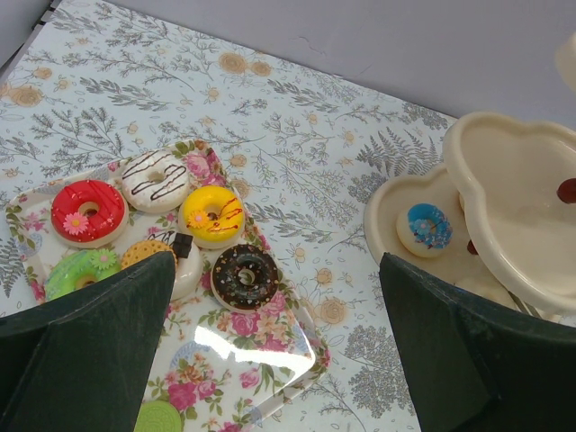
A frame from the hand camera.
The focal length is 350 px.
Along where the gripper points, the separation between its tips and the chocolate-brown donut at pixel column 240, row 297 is 76 mm.
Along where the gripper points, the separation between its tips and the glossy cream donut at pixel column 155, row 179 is 180 mm.
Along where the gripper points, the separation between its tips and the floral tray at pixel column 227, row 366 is 24 mm.
